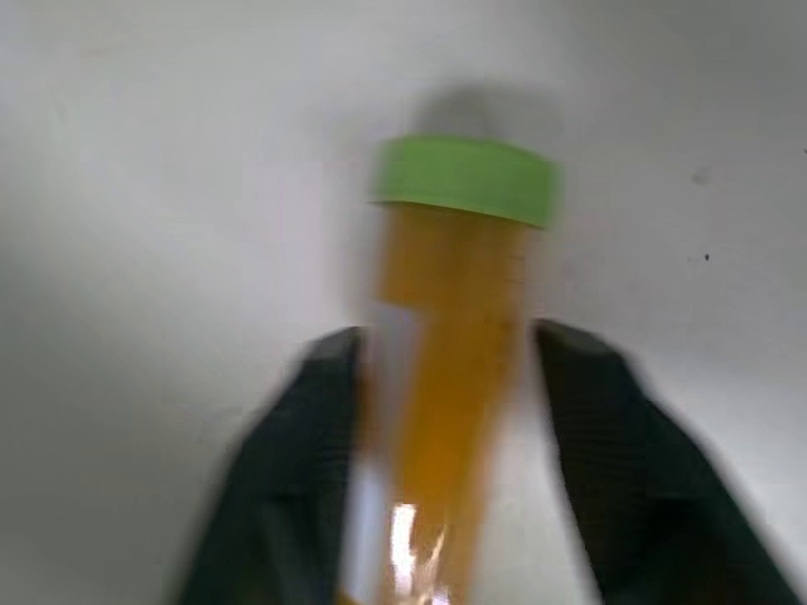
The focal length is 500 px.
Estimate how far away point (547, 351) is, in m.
0.091
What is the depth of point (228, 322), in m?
0.123
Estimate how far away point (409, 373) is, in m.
0.093
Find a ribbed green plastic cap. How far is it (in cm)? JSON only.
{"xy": [474, 175], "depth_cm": 8.5}
